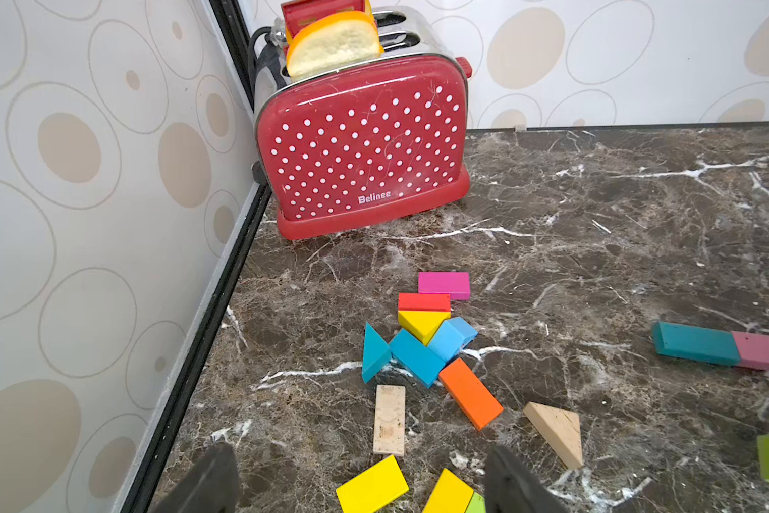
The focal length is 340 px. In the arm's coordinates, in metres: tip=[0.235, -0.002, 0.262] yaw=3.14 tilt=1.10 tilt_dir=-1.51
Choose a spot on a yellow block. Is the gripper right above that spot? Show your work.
Yellow block: at (378, 486)
Spot straight below the gripper: (393, 512)
Offset right in the picture ≈ -0.012 m
Offset up in the picture ≈ 0.017 m
Picture right, in the arm's axes = (cos(yaw), sin(yaw)) = (cos(3.14), sin(3.14)) = (-1.000, 0.002)
Picture up, in the arm's axes = (-sin(yaw), cos(yaw)) = (-0.002, -1.000)
Move = offset right × picture right + offset up × picture up = -0.012 × (-1.000, 0.002) + 0.017 × (-0.002, -1.000) = (0.012, -0.017) m
Target = tip + move = (0.235, -0.002) + (0.012, -0.017) = (0.247, -0.019) m
Length of the move = √(0.012² + (-0.017)²) = 0.021 m
Lined up (within 0.02 m)? 0.021 ≥ 0.02, so no
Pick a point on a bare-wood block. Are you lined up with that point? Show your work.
Bare-wood block: at (388, 410)
Spot straight below the gripper: (393, 512)
Offset right in the picture ≈ 0.001 m
Offset up in the picture ≈ 0.078 m
Picture right, in the arm's axes = (cos(yaw), sin(yaw)) = (cos(3.14), sin(3.14)) = (-1.000, 0.002)
Picture up, in the arm's axes = (-sin(yaw), cos(yaw)) = (-0.002, -1.000)
Move = offset right × picture right + offset up × picture up = 0.001 × (-1.000, 0.002) + 0.078 × (-0.002, -1.000) = (-0.001, -0.078) m
Target = tip + move = (0.235, -0.002) + (-0.001, -0.078) = (0.234, -0.080) m
Length of the move = √((-0.001)² + (-0.078)²) = 0.078 m
Lined up (within 0.02 m)? 0.078 ≥ 0.02, so no
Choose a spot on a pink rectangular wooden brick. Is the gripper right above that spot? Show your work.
Pink rectangular wooden brick: at (436, 282)
Spot straight below the gripper: (393, 512)
Offset right in the picture ≈ 0.067 m
Offset up in the picture ≈ 0.214 m
Picture right, in the arm's axes = (cos(yaw), sin(yaw)) = (cos(3.14), sin(3.14)) = (-1.000, 0.002)
Picture up, in the arm's axes = (-sin(yaw), cos(yaw)) = (-0.002, -1.000)
Move = offset right × picture right + offset up × picture up = 0.067 × (-1.000, 0.002) + 0.214 × (-0.002, -1.000) = (-0.067, -0.214) m
Target = tip + move = (0.235, -0.002) + (-0.067, -0.214) = (0.168, -0.216) m
Length of the move = √((-0.067)² + (-0.214)²) = 0.224 m
Lined up (within 0.02 m)? 0.224 ≥ 0.02, so no
